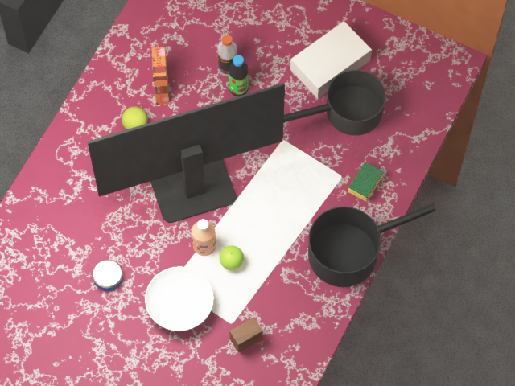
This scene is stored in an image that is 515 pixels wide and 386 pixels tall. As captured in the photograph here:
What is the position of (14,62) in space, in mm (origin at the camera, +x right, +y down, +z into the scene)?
(-888, -477, 5855)

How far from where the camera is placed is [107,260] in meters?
4.49

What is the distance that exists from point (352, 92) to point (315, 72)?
130 millimetres

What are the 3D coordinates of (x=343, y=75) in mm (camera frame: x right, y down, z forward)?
(250, -343, 4678)

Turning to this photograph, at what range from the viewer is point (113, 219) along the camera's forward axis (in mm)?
4576

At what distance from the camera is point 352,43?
4.74 metres

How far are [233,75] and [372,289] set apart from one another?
118.5 centimetres

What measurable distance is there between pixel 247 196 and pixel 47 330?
0.68 metres

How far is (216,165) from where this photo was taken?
15.212ft

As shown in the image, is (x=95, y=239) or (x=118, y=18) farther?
(x=118, y=18)

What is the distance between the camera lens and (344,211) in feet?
14.73

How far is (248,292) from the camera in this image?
14.716 feet

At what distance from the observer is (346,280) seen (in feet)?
14.57

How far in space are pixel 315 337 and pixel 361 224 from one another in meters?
0.35

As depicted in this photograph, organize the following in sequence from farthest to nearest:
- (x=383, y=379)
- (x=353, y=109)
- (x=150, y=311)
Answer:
(x=383, y=379) > (x=353, y=109) > (x=150, y=311)

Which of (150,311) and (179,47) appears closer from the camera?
(150,311)

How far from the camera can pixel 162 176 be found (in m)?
4.47
